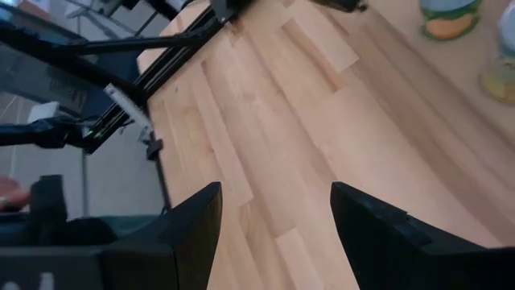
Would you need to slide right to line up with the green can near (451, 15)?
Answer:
yes
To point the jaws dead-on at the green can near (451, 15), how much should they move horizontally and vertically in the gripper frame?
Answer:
Right 20.3 cm, then up 8.9 cm.
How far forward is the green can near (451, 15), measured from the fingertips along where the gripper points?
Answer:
22.3 cm.
